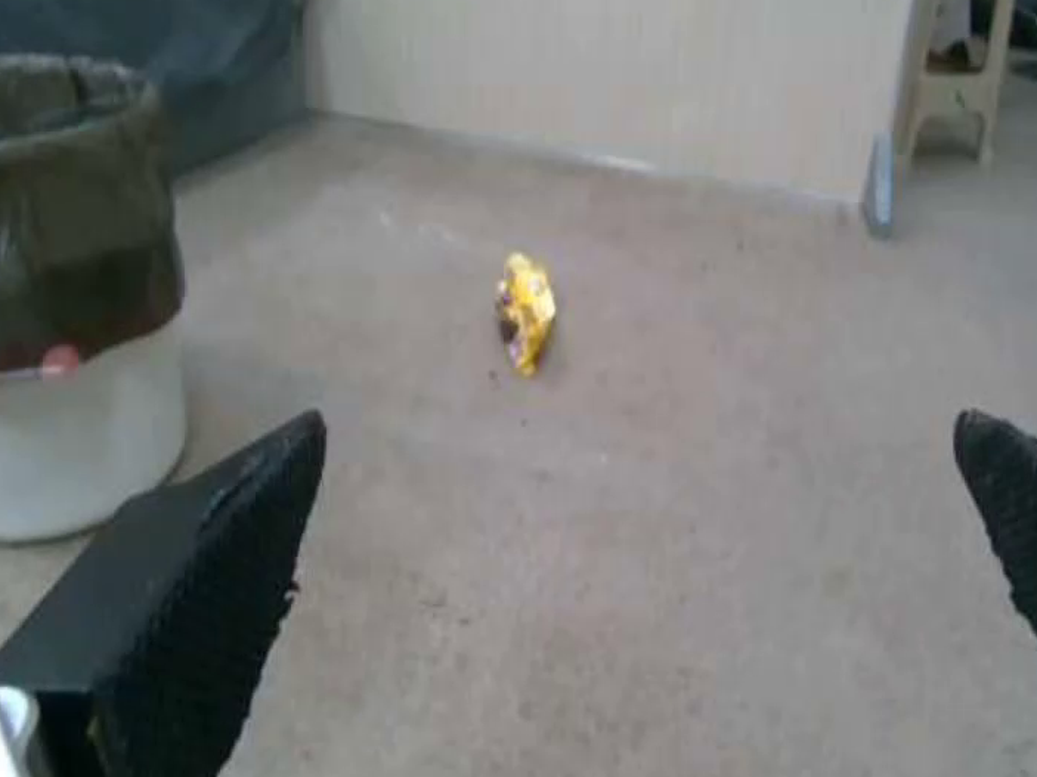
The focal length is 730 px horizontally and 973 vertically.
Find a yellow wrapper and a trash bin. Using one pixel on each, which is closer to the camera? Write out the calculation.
Yellow wrapper: pixel (523, 291), depth ~ 96.2 cm
Trash bin: pixel (25, 281), depth ~ 51.1 cm
Depths: 51.1 < 96.2
Closer: trash bin
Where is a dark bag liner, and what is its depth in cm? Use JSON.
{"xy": [21, 225], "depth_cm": 50.3}
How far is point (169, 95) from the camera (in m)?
1.217
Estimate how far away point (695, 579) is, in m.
0.617
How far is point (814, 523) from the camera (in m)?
0.685
